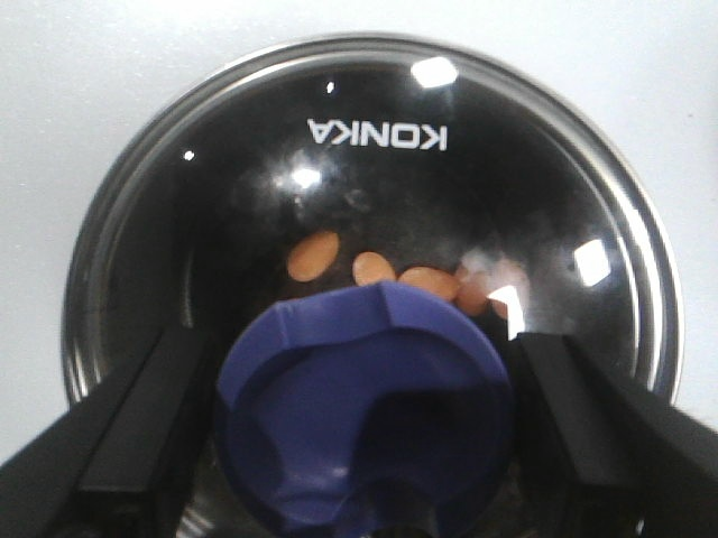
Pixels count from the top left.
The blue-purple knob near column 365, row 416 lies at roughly 9.0cm from the camera.
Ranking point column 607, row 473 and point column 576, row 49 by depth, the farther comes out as point column 576, row 49.
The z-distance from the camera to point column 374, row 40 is 16.0cm.
